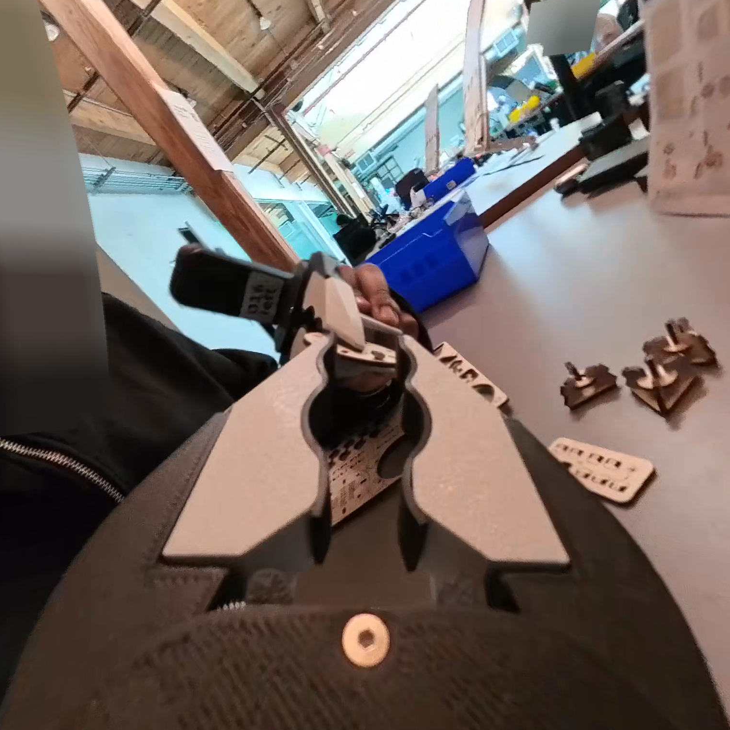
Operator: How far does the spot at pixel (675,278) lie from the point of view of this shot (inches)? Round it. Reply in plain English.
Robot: Maybe 11 inches.
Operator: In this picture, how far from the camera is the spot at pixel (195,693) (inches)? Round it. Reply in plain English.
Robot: I'd say 2 inches.
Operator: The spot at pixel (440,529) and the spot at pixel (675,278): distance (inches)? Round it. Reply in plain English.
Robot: approx 12 inches
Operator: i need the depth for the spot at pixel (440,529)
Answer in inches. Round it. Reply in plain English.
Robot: The spot at pixel (440,529) sits about 3 inches away.
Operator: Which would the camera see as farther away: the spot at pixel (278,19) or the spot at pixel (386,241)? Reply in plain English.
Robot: The more distant is the spot at pixel (278,19).
